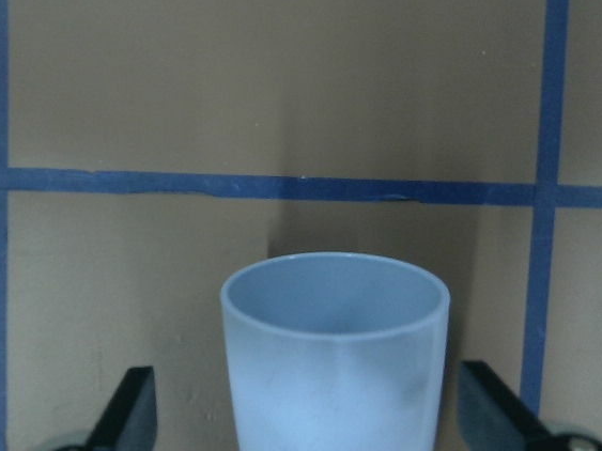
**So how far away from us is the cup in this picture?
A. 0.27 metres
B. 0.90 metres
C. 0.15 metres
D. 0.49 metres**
C. 0.15 metres

